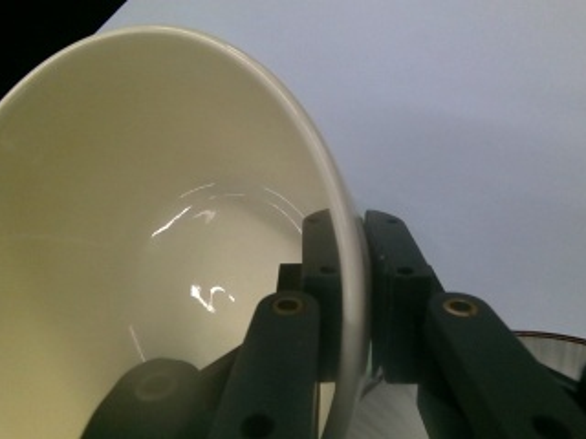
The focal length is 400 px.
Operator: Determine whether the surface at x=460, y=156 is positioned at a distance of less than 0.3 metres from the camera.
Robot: yes
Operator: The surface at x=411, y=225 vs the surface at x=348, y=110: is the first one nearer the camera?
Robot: yes
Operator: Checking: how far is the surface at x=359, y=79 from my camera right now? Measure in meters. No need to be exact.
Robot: 0.30 metres
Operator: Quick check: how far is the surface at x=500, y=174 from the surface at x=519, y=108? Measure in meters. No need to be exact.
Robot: 0.05 metres
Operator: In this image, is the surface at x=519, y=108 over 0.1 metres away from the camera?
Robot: yes
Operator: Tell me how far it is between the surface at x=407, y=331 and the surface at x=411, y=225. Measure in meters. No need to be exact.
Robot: 0.16 metres
